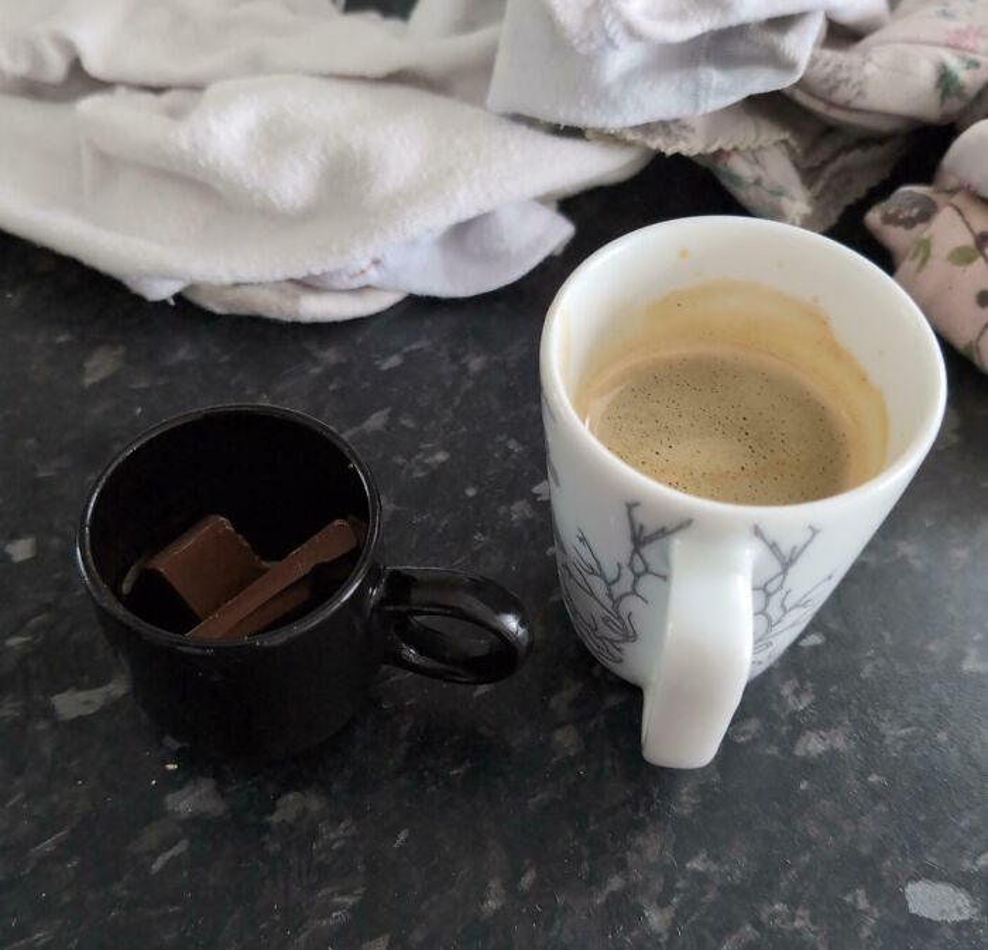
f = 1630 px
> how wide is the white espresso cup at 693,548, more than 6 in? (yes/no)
No.
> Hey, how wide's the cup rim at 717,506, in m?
0.080 m or so.
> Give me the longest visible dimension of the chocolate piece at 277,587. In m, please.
About 0.039 m.
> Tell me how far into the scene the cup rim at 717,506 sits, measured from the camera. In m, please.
Approximately 0.297 m.
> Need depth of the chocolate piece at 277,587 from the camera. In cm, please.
Roughly 33.8 cm from the viewpoint.
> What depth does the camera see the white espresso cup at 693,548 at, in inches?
Roughly 11.9 in from the viewpoint.
